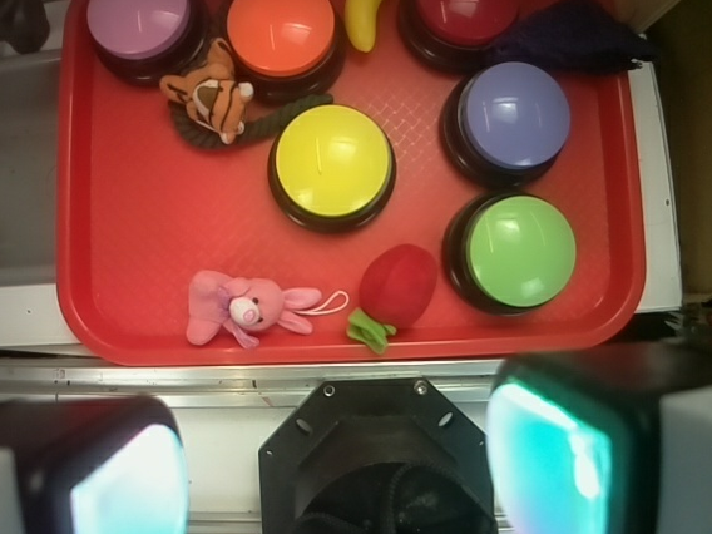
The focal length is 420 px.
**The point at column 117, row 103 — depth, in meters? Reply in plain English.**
The camera is separated from the point at column 117, row 103 by 0.286 meters.

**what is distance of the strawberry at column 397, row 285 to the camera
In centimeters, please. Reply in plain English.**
From where the picture was taken, the strawberry at column 397, row 285 is about 25.5 centimeters away.

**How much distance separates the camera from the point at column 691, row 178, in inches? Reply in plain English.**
From where the picture was taken, the point at column 691, row 178 is about 12.1 inches away.

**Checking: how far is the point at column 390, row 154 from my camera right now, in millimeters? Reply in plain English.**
In this image, the depth of the point at column 390, row 154 is roughly 277 millimeters.

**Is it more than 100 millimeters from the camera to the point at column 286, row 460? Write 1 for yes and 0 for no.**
1

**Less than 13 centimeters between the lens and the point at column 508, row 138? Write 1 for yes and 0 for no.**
0

